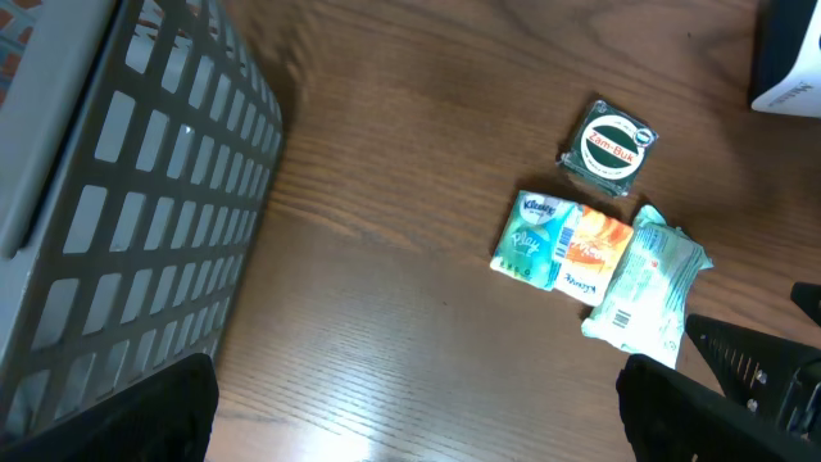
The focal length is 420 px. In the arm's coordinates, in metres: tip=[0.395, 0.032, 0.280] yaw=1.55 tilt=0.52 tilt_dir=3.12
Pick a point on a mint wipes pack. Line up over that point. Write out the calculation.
Mint wipes pack: pixel (543, 220)
Going straight down, the gripper lands at: (413, 289)
Gap right in the picture ≈ 0.106 m
Gap up in the picture ≈ 0.060 m
Picture right, in the arm's axes = (cos(yaw), sin(yaw)) = (cos(1.55), sin(1.55)) = (0.021, 1.000)
Picture up, in the arm's axes = (-sin(yaw), cos(yaw)) = (-1.000, 0.021)
Move = gap right * picture right + gap up * picture up = 0.106 * (0.021, 1.000) + 0.060 * (-1.000, 0.021) = (-0.058, 0.107) m
New position = tip + move = (0.395, 0.032) + (-0.058, 0.107) = (0.337, 0.139) m
Length of the move = sqrt((-0.058)^2 + 0.107^2) = 0.122 m
Lined up before the move (within 0.02 m)? 0.122 >= 0.02, so no
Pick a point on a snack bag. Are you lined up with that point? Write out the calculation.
Snack bag: pixel (603, 235)
Going straight down, the gripper lands at: (413, 289)
Gap right in the picture ≈ 0.160 m
Gap up in the picture ≈ 0.048 m
Picture right, in the arm's axes = (cos(yaw), sin(yaw)) = (cos(1.55), sin(1.55)) = (0.021, 1.000)
Picture up, in the arm's axes = (-sin(yaw), cos(yaw)) = (-1.000, 0.021)
Move = gap right * picture right + gap up * picture up = 0.160 * (0.021, 1.000) + 0.048 * (-1.000, 0.021) = (-0.045, 0.161) m
New position = tip + move = (0.395, 0.032) + (-0.045, 0.161) = (0.350, 0.193) m
Length of the move = sqrt((-0.045)^2 + 0.161^2) = 0.167 m
Lined up (within 0.02 m)? 0.167 >= 0.02, so no
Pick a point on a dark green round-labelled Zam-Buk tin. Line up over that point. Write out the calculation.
Dark green round-labelled Zam-Buk tin: pixel (613, 140)
Going straight down, the gripper lands at: (413, 289)
Gap right in the picture ≈ 0.172 m
Gap up in the picture ≈ 0.132 m
Picture right, in the arm's axes = (cos(yaw), sin(yaw)) = (cos(1.55), sin(1.55)) = (0.021, 1.000)
Picture up, in the arm's axes = (-sin(yaw), cos(yaw)) = (-1.000, 0.021)
Move = gap right * picture right + gap up * picture up = 0.172 * (0.021, 1.000) + 0.132 * (-1.000, 0.021) = (-0.128, 0.175) m
New position = tip + move = (0.395, 0.032) + (-0.128, 0.175) = (0.267, 0.207) m
Length of the move = sqrt((-0.128)^2 + 0.175^2) = 0.217 m
Lined up before the move (within 0.02 m)? 0.217 >= 0.02, so no
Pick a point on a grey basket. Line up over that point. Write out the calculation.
Grey basket: pixel (149, 185)
Going straight down, the gripper lands at: (413, 289)
Gap right in the picture ≈ -0.121 m
Gap up in the picture ≈ 0.059 m
Picture right, in the arm's axes = (cos(yaw), sin(yaw)) = (cos(1.55), sin(1.55)) = (0.021, 1.000)
Picture up, in the arm's axes = (-sin(yaw), cos(yaw)) = (-1.000, 0.021)
Move = gap right * picture right + gap up * picture up = -0.121 * (0.021, 1.000) + 0.059 * (-1.000, 0.021) = (-0.062, -0.120) m
New position = tip + move = (0.395, 0.032) + (-0.062, -0.120) = (0.333, -0.088) m
Length of the move = sqrt((-0.062)^2 + (-0.120)^2) = 0.135 m
Lined up before the move (within 0.02 m)? 0.135 >= 0.02, so no
